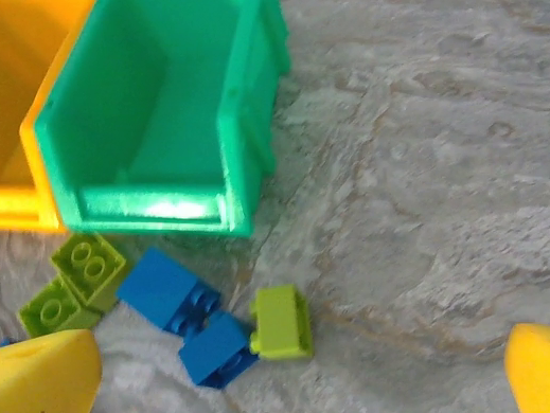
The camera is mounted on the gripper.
(1) I need the actual distance from the small lime brick at (282, 323) to the spot at (181, 246), not the on-screen one. No need to be exact.
Solution: ~10 centimeters
(2) I need the actual distance from the teal-green bin at (155, 139) to the spot at (437, 256), not the on-screen one. No need to be exact.
Solution: ~22 centimeters
(3) I need the actual distance from the spot at (485, 199) to the spot at (404, 355), not the on-screen one. No need to be exact.
Solution: ~10 centimeters
(4) I need the actual distance from the spot at (244, 160) to the spot at (260, 125), not the on-screen one. No need to be exact.
Solution: ~3 centimeters
(5) depth from camera for the small lime brick at (282, 323)
No need to be exact.
Solution: ~20 centimeters
(6) So how far away from us is the teal-green bin at (155, 139) in this picture? No need to be exact.
Solution: ~31 centimeters
